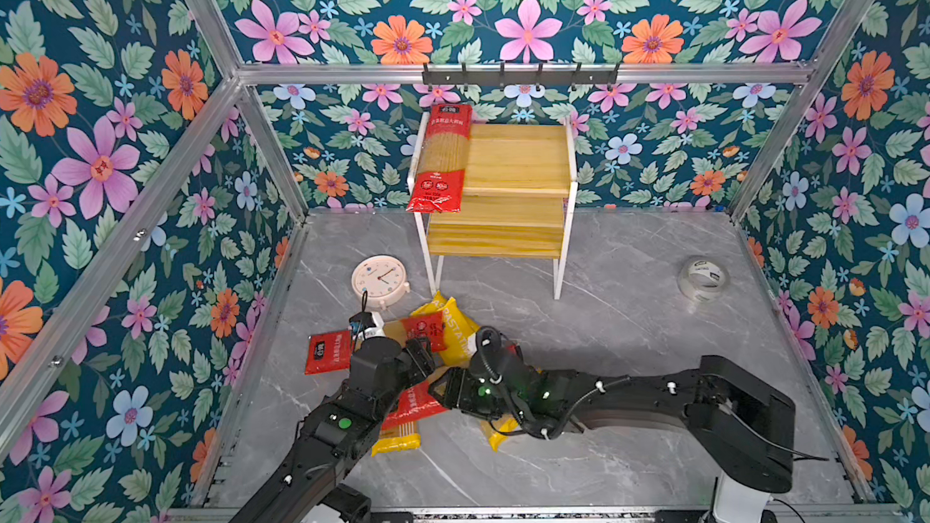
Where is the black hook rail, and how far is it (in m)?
(464, 77), 0.936 m
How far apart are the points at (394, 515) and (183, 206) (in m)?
0.666
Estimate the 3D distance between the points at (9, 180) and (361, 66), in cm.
58.8
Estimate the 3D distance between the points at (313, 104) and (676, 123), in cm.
83.1
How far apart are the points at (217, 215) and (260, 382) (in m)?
0.354
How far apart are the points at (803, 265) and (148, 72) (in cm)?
132.1
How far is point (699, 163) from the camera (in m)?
1.158
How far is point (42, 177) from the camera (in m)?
0.574
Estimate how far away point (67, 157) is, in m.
0.609
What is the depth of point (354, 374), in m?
0.618
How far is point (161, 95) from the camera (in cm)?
77.4
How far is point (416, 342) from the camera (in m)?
0.759
